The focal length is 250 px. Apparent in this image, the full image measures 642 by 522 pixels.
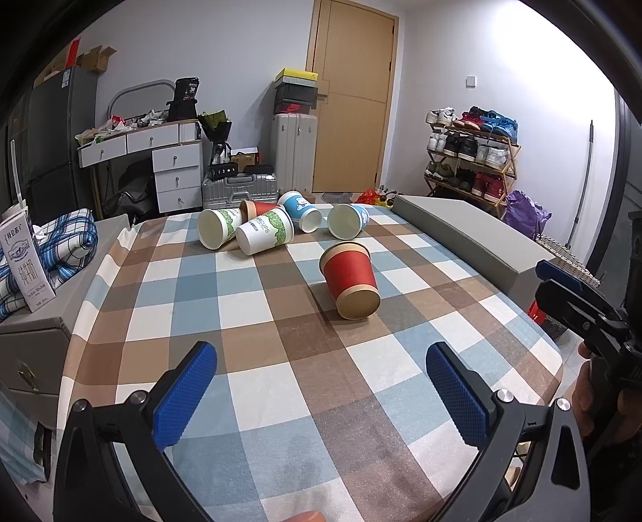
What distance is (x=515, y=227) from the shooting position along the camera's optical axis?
102.0cm

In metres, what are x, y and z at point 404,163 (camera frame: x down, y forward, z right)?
(-1.109, 2.195, 0.827)

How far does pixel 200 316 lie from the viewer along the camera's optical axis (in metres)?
0.274

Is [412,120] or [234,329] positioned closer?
[234,329]

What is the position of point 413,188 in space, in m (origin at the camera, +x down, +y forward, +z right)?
(-0.823, 2.159, 0.880)

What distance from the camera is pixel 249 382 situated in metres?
0.210

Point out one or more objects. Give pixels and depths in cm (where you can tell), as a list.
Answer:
- milk carton (26,264)
- red paper cup (350,280): 28.1 cm
- long grey box (474,237): 46.4 cm
- checked tablecloth (280,361): 23.7 cm
- plaid cloth (68,245)

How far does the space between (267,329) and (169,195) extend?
163.3 cm

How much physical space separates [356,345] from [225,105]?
6.957ft

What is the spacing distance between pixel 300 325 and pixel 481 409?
238 mm

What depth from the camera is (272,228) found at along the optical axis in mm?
394

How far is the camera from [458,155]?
1.263 meters

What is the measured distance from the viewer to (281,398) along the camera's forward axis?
20.2 centimetres

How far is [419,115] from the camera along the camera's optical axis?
1830 mm

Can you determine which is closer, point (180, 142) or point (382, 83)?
point (180, 142)

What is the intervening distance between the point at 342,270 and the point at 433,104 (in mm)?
2222

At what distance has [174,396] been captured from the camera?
0.068 meters

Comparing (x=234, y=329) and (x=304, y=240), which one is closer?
(x=234, y=329)
